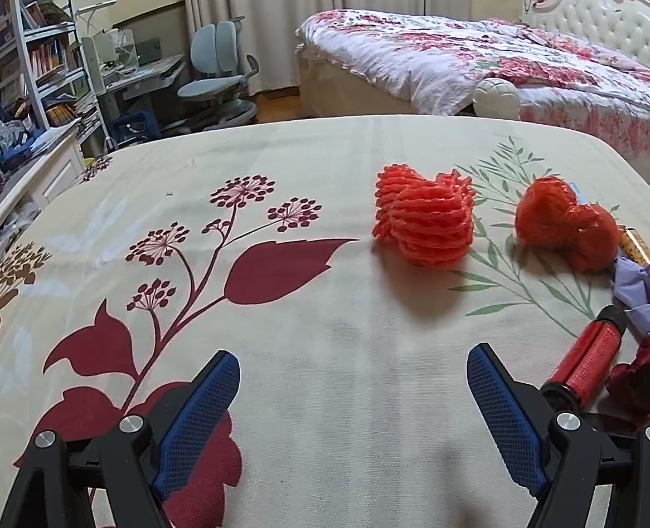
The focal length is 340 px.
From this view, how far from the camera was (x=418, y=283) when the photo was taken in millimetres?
187

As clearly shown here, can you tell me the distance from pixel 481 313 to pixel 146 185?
0.335 metres

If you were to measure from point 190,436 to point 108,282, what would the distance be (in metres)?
0.186

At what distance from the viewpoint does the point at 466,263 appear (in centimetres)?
19.4

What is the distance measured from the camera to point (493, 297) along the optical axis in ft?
0.563

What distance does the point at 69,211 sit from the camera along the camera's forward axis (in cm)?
31.5

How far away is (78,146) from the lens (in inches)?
39.13

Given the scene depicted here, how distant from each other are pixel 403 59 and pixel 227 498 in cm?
89.7

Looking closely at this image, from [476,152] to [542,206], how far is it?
0.147 meters

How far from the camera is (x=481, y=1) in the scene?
229.8 cm

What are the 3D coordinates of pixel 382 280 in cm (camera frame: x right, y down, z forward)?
(3.2, 0.9, 19.1)

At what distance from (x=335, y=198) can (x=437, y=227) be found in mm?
115

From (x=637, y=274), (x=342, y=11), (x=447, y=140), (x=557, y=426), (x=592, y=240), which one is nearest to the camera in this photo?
(x=557, y=426)

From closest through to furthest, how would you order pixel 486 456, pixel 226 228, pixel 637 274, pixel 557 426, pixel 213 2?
pixel 557 426, pixel 486 456, pixel 637 274, pixel 226 228, pixel 213 2

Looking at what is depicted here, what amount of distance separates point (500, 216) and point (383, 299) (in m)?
0.117

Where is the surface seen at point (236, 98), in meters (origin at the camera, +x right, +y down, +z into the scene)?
(-0.680, -1.229, 2.285)

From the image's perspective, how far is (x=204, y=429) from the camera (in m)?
0.089

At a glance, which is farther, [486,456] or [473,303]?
[473,303]

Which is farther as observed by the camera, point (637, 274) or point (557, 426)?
point (637, 274)

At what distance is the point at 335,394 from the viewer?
14.5cm

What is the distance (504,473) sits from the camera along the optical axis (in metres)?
0.105

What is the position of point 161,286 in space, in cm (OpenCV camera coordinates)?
(-10.8, 1.4, 20.9)

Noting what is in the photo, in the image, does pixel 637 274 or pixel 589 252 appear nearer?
pixel 637 274
